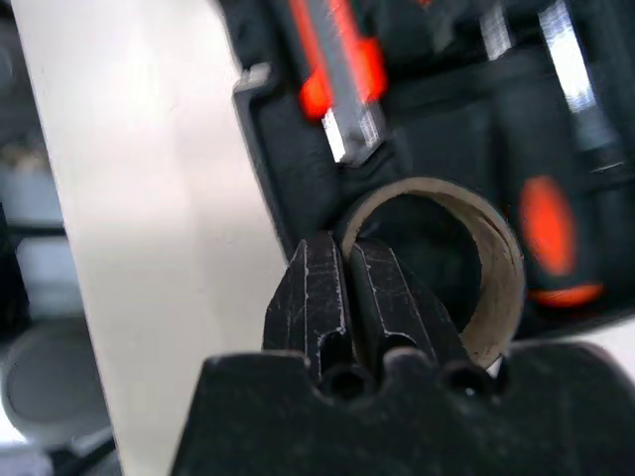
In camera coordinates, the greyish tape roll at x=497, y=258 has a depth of 4.8 inches.
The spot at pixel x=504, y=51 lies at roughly 5.2 inches from the camera.
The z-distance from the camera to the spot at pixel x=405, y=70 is 5.1 inches.
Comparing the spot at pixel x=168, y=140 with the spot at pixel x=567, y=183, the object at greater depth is the spot at pixel x=168, y=140.
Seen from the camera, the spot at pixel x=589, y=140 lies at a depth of 5.1 inches.
